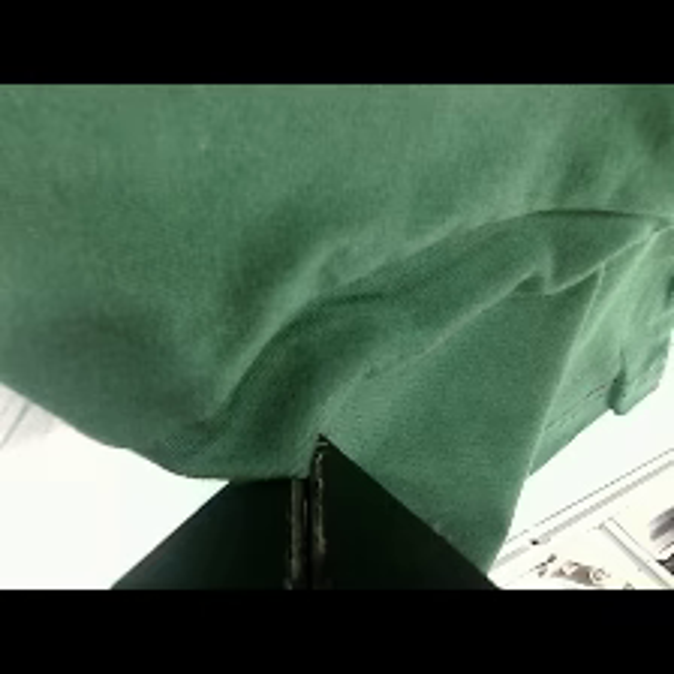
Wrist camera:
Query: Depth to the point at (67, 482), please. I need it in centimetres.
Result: ~14.2 cm
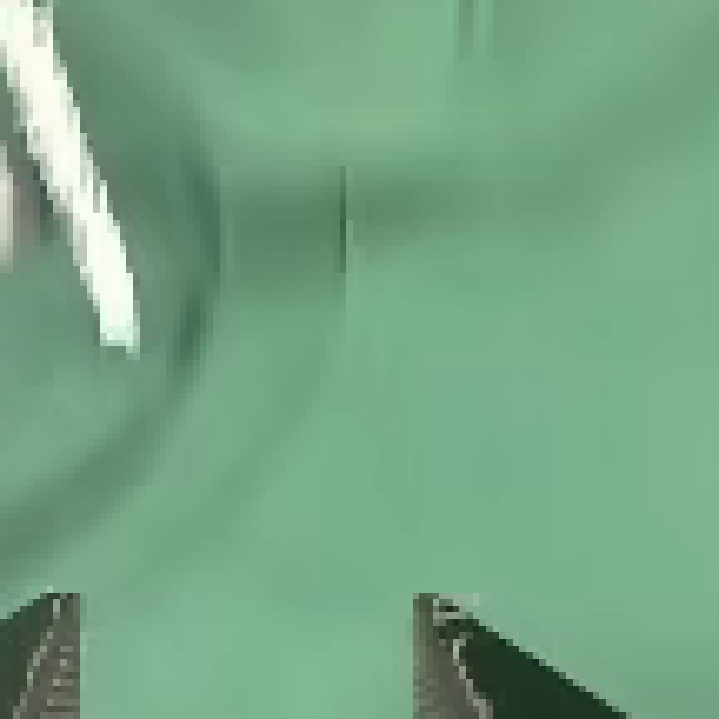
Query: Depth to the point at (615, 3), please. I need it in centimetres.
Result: ~26.0 cm
